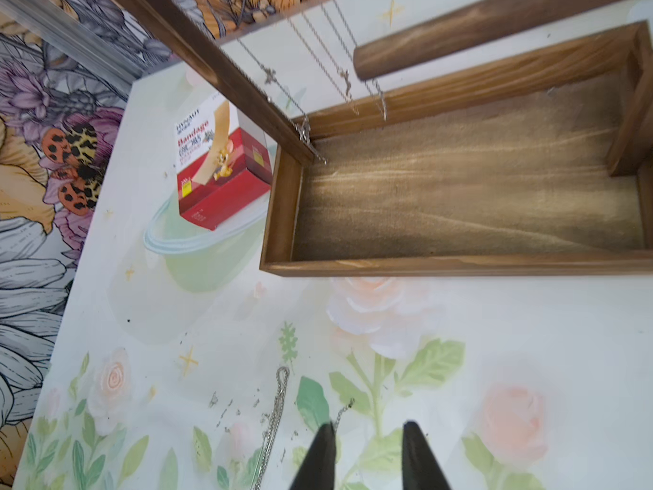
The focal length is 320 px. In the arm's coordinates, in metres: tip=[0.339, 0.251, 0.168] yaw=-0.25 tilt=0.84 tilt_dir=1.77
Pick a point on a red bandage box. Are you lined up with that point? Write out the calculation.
Red bandage box: at (224, 170)
Where the gripper would land if lowered vertically: (465, 384)
Error right in the picture ≈ -0.230 m
Error up in the picture ≈ 0.194 m
Picture right, in the arm's axes = (cos(yaw), sin(yaw)) = (cos(-0.25), sin(-0.25)) = (0.969, -0.247)
Picture up, in the arm's axes = (-sin(yaw), cos(yaw)) = (0.247, 0.969)
Move = error right · picture right + error up · picture up = -0.230 · (0.969, -0.247) + 0.194 · (0.247, 0.969) = (-0.175, 0.245) m
Target = tip + move = (0.339, 0.251) + (-0.175, 0.245) = (0.164, 0.496) m
Length of the move = √((-0.175)² + 0.245²) = 0.301 m
Lined up (within 0.02 m)? 0.301 ≥ 0.02, so no
